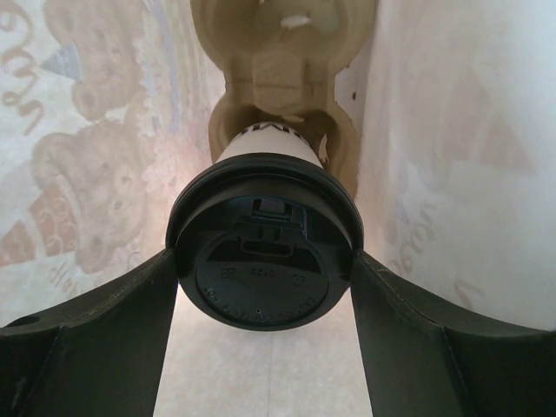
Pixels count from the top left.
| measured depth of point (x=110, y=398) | 8.4 centimeters |
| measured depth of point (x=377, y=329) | 10.5 centimeters |
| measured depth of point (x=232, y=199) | 12.1 centimeters |
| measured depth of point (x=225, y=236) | 12.8 centimeters |
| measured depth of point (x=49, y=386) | 6.3 centimeters |
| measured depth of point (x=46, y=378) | 6.2 centimeters |
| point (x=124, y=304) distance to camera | 9.1 centimeters |
